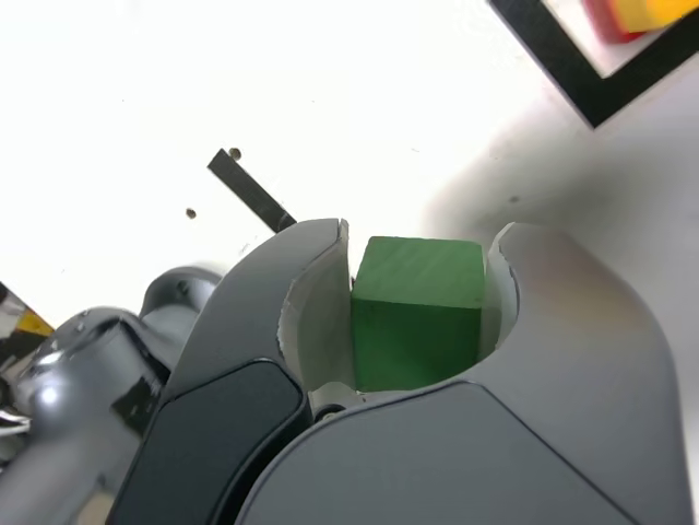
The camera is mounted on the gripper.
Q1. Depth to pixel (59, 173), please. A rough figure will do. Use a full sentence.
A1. The z-distance from the camera to pixel (59, 173) is 34cm.

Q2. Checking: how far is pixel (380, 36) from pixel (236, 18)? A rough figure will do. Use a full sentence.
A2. In the real scene, pixel (380, 36) and pixel (236, 18) are separated by 9cm, point to point.

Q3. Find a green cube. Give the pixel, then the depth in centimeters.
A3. (417, 311), 12cm

